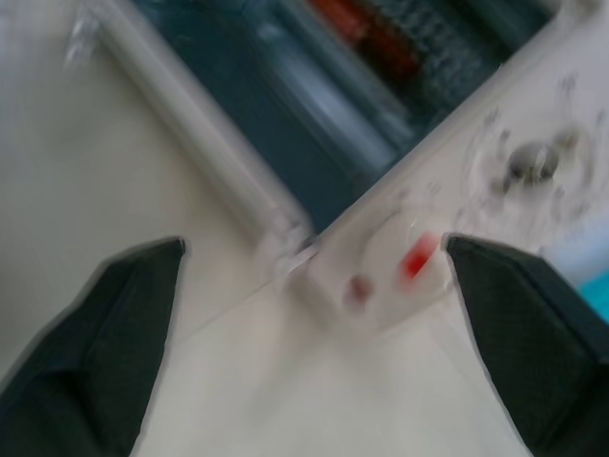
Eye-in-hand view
Which is farther away in this picture, the surface at x=560, y=25 or the surface at x=469, y=146? the surface at x=469, y=146
What's the z-distance of the surface at x=524, y=169 from the camera (millimeters)? 158 millimeters
the surface at x=85, y=302 or the surface at x=453, y=155 nearer to camera the surface at x=85, y=302
